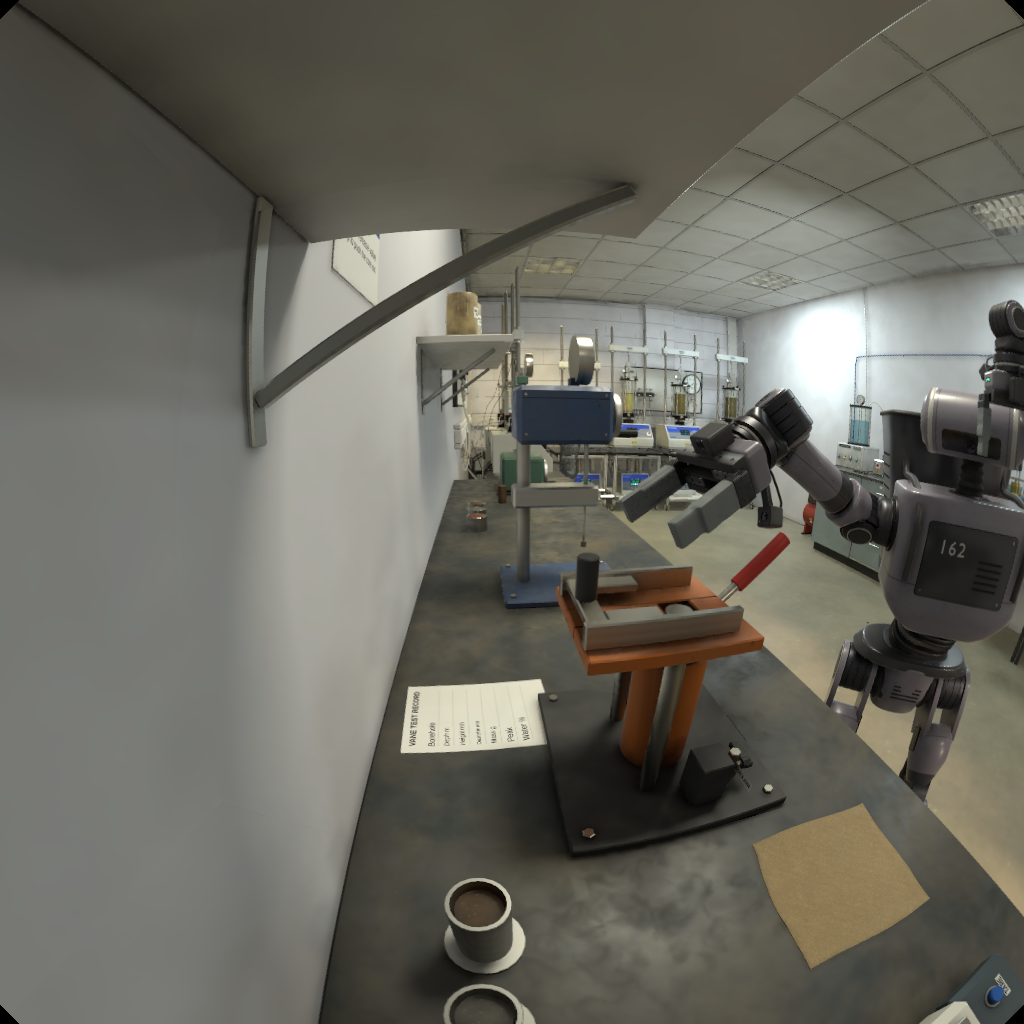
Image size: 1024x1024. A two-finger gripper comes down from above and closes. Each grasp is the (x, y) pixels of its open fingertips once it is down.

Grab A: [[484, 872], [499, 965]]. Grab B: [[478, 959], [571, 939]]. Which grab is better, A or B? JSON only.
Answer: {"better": "A", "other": "slips"}

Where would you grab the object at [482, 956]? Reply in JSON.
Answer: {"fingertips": [[435, 928], [526, 917]]}

